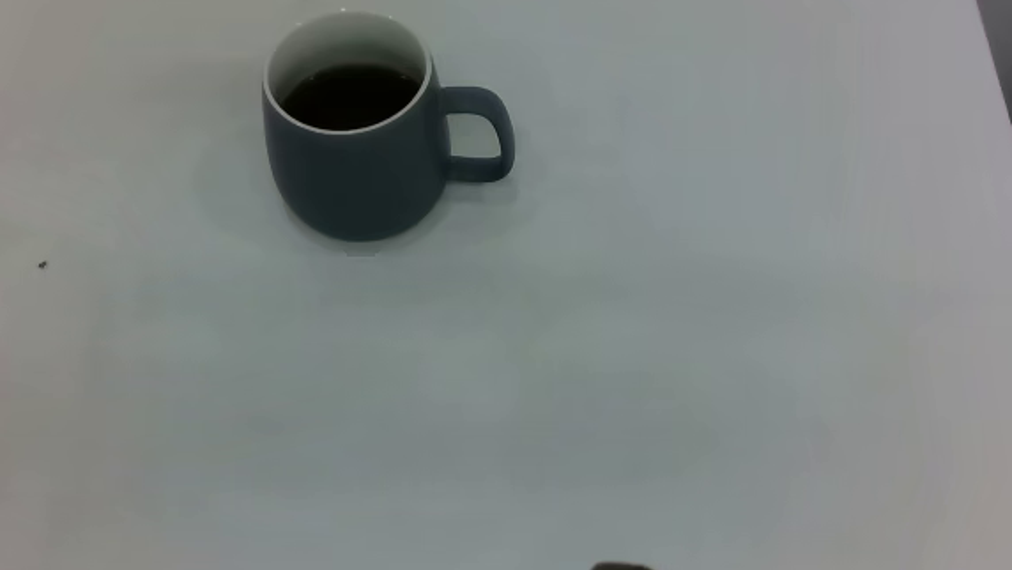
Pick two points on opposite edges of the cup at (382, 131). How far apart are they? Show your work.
Physical size ~ 11.1 cm
Opposite edges: (320, 18), (427, 213)
Size in the image = sqrt((427 - 320)**2 + (213 - 18)**2) = 222 px
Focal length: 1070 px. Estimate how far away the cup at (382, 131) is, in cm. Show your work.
Depth = focal length * physical size / size in the image = 1070 * 11.1 / 222 = 53.5 cm
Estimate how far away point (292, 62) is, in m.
0.541
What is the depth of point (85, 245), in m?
0.559
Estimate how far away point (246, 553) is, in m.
0.480
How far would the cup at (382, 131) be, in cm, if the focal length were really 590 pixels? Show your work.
Depth = focal length * physical size / size in the image = 590 * 11.1 / 222 = 29.5 cm
